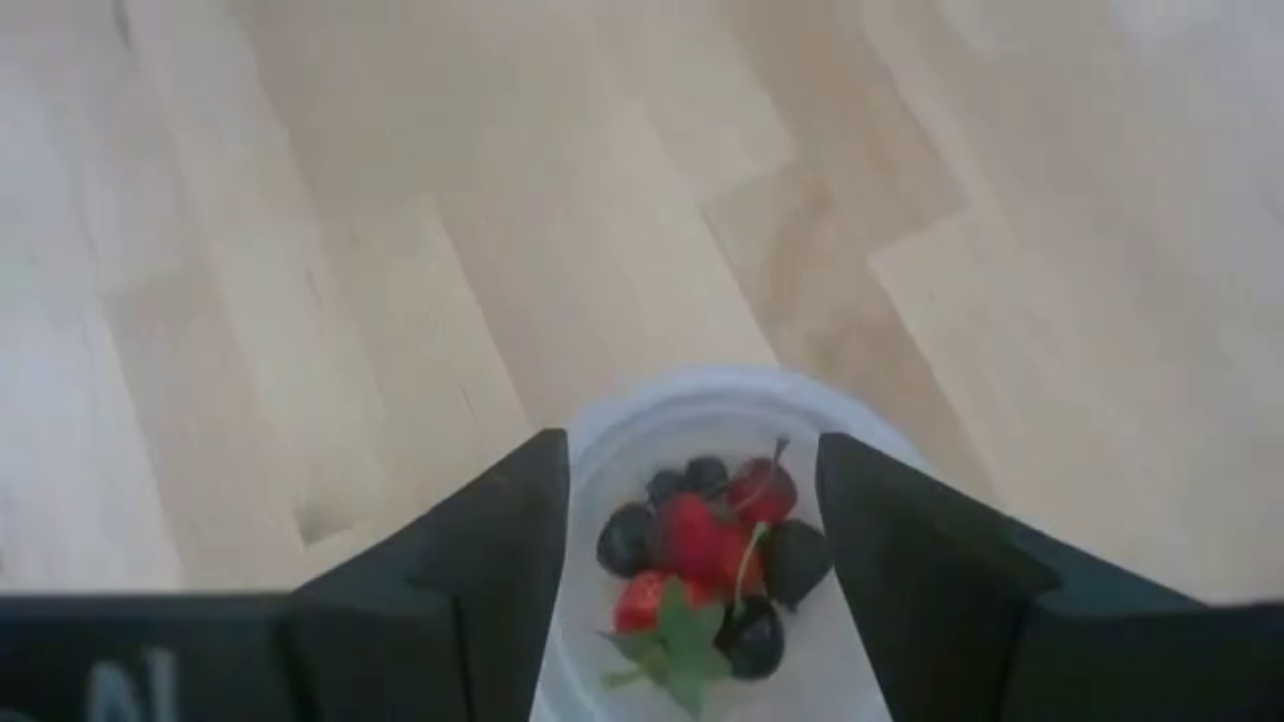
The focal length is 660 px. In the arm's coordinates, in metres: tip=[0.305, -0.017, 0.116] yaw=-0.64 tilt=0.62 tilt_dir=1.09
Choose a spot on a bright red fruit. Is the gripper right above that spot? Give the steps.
Bright red fruit: at (685, 540)
Spot straight below the gripper: (707, 497)
Gap right in the image ~ -0.008 m
Gap up in the image ~ -0.013 m
Image right, in the arm's axes = (cos(yaw), sin(yaw)) = (cos(-0.64), sin(-0.64)) = (0.802, -0.597)
Image up, in the arm's axes = (-sin(yaw), cos(yaw)) = (0.597, 0.802)
Move = gap right * image right + gap up * image up = -0.008 * (0.802, -0.597) + (-0.013) * (0.597, 0.802) = (-0.014, -0.006) m
Goal = tip + move = (0.305, -0.017) + (-0.014, -0.006) = (0.291, -0.023) m
Length of the move = sqrt((-0.014)**2 + (-0.006)**2) = 0.015 m
Lined up (within 0.02 m)? 0.015 < 0.02, so yes
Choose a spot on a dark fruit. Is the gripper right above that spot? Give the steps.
Dark fruit: at (751, 634)
Spot straight below the gripper: (707, 497)
Gap right in the image ~ 0.012 m
Gap up in the image ~ -0.041 m
Image right, in the arm's axes = (cos(yaw), sin(yaw)) = (cos(-0.64), sin(-0.64)) = (0.802, -0.597)
Image up, in the arm's axes = (-sin(yaw), cos(yaw)) = (0.597, 0.802)
Move = gap right * image right + gap up * image up = 0.012 * (0.802, -0.597) + (-0.041) * (0.597, 0.802) = (-0.015, -0.040) m
Goal = tip + move = (0.305, -0.017) + (-0.015, -0.040) = (0.290, -0.057) m
Length of the move = sqrt((-0.015)**2 + (-0.040)**2) = 0.043 m
Lined up (within 0.02 m)? 0.043 >= 0.02, so no
